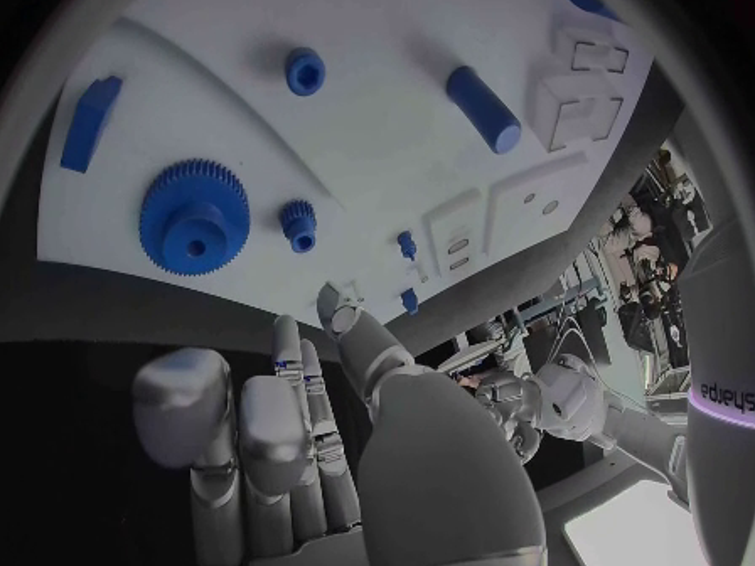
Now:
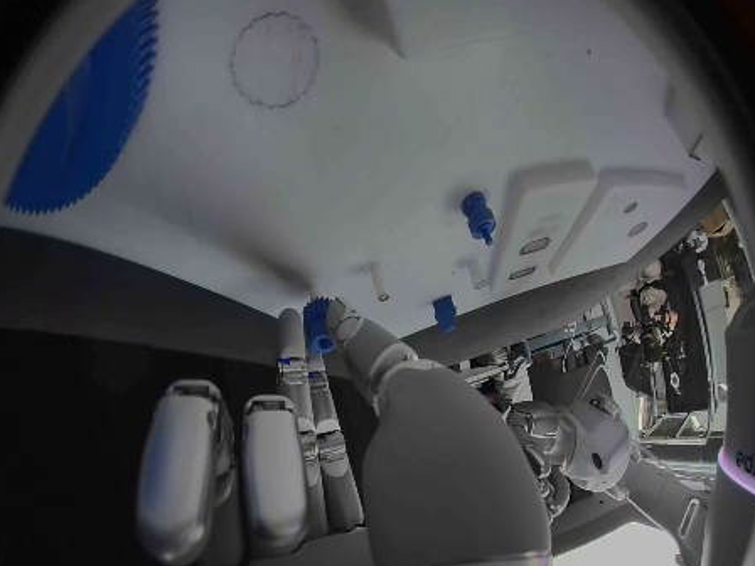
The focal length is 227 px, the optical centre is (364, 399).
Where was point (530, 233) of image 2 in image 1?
[448, 241]
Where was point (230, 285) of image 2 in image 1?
[271, 306]
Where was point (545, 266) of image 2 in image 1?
[478, 254]
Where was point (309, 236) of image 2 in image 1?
[314, 275]
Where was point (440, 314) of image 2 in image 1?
[406, 303]
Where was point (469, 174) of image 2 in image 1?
[394, 226]
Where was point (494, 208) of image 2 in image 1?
[416, 237]
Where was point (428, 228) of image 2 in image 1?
[380, 256]
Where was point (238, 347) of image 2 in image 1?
[269, 345]
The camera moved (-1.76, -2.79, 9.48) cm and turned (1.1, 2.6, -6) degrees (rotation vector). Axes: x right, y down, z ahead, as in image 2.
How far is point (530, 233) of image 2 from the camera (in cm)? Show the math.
In image 1: (448, 241)
Lens distortion: too large to triangulate
Estimated depth ≈ 10.7 cm
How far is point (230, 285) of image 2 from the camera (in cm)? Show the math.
In image 1: (271, 306)
Lens distortion: too large to triangulate
Estimated depth ≈ 10.7 cm
